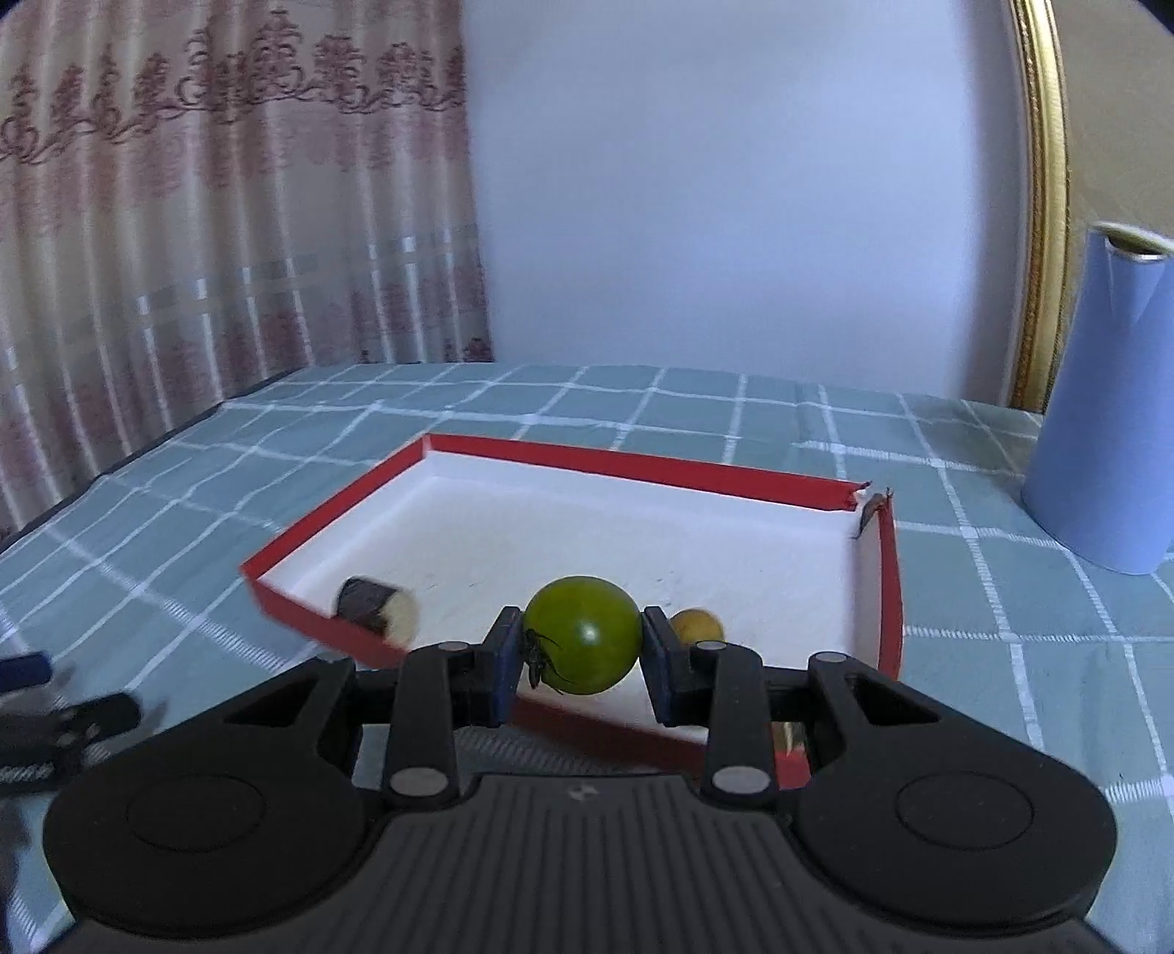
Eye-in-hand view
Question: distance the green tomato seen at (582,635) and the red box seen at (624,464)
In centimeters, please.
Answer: Just about 23.1 centimeters.

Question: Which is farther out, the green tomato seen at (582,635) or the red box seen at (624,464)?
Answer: I'd go with the red box.

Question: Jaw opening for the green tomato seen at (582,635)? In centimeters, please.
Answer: I'd estimate 2.5 centimeters.

